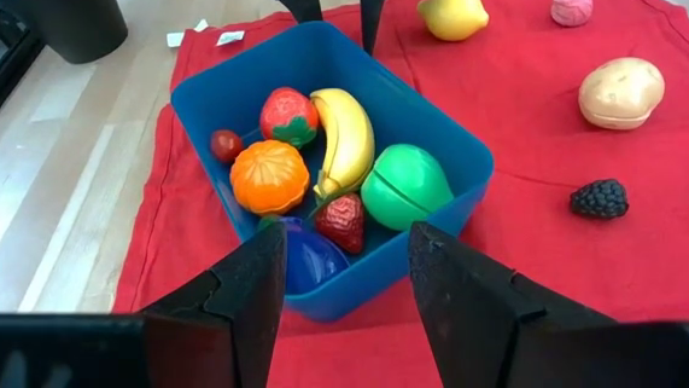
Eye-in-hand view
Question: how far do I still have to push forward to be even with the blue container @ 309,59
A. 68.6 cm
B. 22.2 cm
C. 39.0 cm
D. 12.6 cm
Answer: B

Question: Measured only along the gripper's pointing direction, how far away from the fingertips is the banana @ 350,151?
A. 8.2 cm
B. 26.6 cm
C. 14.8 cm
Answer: C

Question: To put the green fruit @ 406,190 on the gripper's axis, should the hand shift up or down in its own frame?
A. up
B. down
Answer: B

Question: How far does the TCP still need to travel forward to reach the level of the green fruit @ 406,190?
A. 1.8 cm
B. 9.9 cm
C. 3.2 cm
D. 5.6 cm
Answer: B

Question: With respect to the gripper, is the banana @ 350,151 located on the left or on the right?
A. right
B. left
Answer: A

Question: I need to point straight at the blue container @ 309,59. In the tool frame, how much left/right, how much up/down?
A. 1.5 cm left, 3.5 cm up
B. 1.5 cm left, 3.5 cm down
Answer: A

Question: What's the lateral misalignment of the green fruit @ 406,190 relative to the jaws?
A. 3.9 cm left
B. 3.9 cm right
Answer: B

